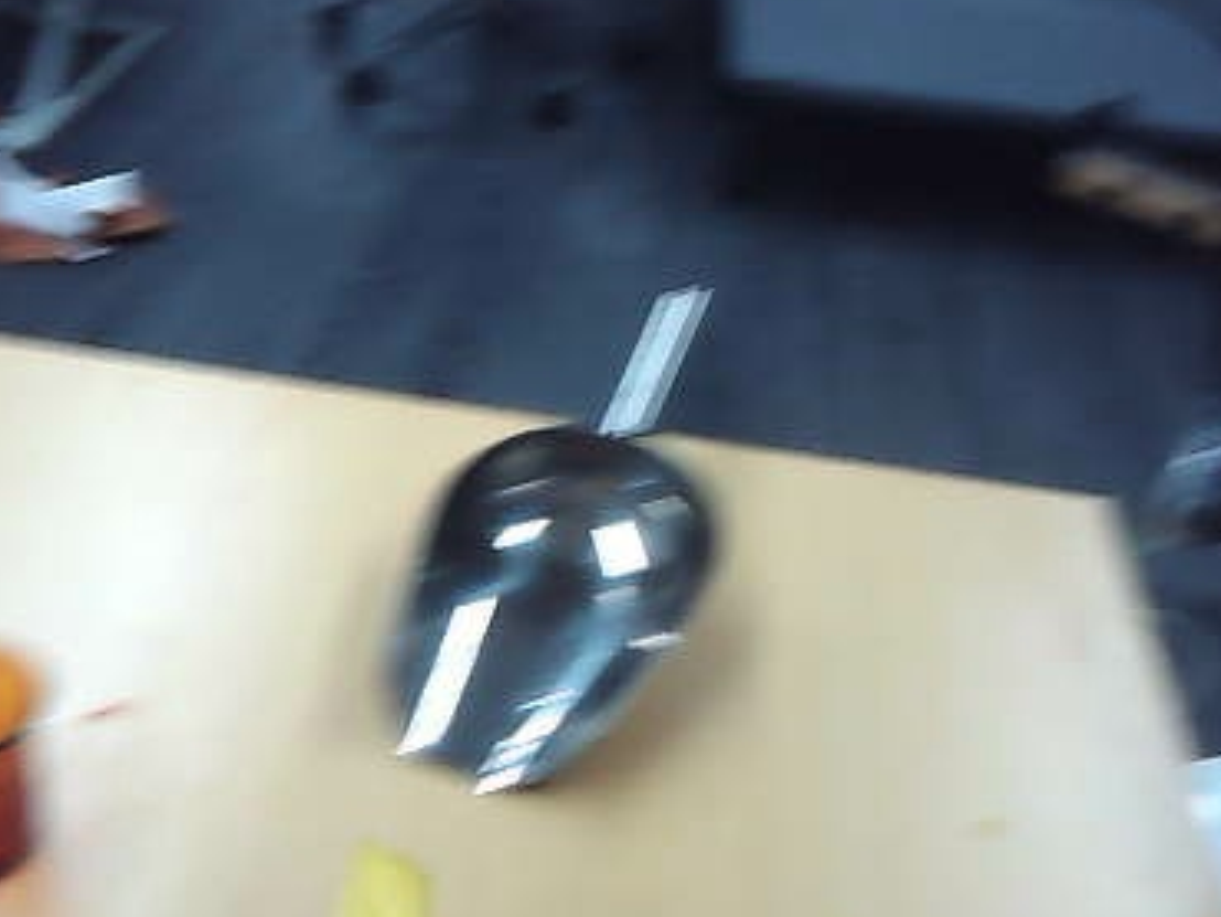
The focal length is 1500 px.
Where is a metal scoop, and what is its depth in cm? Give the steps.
Position in the image: (574, 541)
Edge pixels: (454, 483), (701, 587)
Span in the image = √((701 - 454)² + (587 - 483)²) = 268 px
Physical span ≈ 11.5 cm
Distance from the camera = focal length × physical span / span in the image = 1500 × 11.5 / 268 = 64.4 cm
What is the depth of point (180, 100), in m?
3.074
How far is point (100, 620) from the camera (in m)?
0.617
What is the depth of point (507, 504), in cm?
65.3
